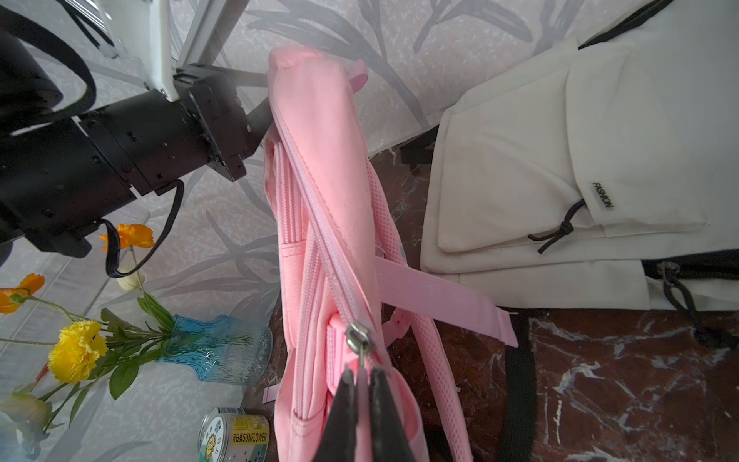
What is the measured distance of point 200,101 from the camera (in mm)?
168

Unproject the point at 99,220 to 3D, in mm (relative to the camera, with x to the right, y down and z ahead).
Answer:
(-177, -8, 175)

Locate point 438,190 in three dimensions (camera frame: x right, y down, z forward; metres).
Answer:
(0.116, -0.059, 0.390)

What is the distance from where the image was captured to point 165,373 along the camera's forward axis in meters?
0.541

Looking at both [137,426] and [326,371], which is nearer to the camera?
[326,371]

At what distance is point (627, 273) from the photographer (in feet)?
0.682

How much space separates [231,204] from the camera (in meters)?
0.660

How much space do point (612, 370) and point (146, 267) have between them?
73.2 centimetres

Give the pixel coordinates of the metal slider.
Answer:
[355, 334]

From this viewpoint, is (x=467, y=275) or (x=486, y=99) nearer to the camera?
(x=467, y=275)

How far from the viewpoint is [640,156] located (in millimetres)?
244

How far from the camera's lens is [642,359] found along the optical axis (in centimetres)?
21.3

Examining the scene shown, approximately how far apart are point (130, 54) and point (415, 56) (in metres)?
0.406

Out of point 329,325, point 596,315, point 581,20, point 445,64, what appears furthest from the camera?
point 445,64

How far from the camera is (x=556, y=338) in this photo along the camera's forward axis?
25.5 centimetres

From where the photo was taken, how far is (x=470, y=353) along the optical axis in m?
0.301

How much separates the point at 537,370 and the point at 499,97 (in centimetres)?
34.4

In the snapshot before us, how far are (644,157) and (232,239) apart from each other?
2.376 ft
